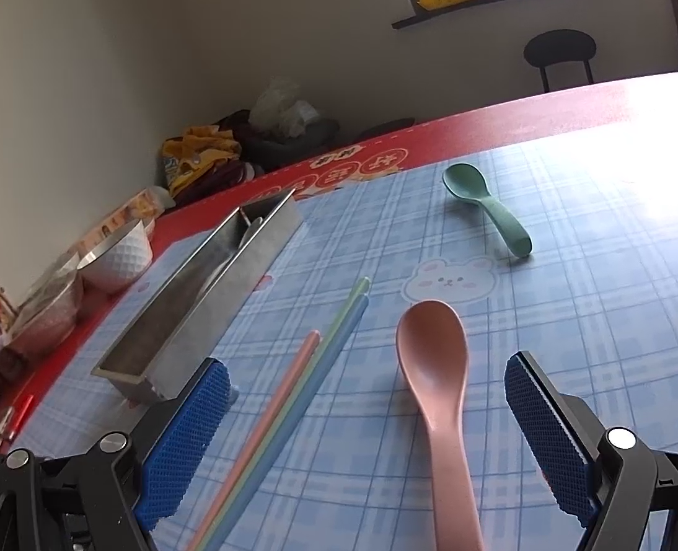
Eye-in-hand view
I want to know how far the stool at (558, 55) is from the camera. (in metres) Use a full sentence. In this image, the depth of the stool at (558, 55) is roughly 0.896 m.
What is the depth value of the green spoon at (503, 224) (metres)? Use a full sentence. From the lens, the green spoon at (503, 224) is about 0.244 m away.
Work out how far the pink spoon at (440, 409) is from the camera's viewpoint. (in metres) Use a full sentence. The depth of the pink spoon at (440, 409) is 0.158 m.
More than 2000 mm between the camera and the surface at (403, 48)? nope
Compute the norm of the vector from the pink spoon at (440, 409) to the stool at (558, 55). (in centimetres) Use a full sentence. The 3D distance between the pink spoon at (440, 409) and the stool at (558, 55) comes to 121.8 cm.
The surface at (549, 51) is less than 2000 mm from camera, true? yep
